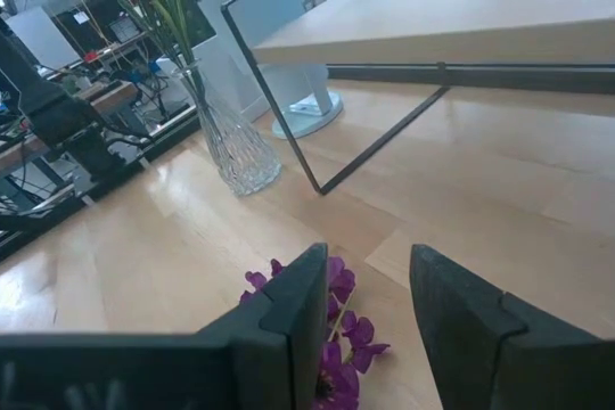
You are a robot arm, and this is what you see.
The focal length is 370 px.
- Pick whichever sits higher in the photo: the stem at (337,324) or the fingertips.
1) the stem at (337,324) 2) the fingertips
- 2
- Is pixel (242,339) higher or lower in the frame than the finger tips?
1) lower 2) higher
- 1
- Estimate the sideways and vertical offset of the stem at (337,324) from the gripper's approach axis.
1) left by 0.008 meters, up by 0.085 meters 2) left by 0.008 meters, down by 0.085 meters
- 2
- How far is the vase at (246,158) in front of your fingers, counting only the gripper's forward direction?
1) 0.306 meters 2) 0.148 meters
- 1
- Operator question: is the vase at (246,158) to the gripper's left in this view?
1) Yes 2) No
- 1
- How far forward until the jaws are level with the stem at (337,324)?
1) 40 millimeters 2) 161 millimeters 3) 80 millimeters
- 3
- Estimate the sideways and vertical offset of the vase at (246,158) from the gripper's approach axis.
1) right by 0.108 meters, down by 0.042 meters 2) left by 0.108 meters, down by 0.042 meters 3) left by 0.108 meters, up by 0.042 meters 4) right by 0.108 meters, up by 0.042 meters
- 2
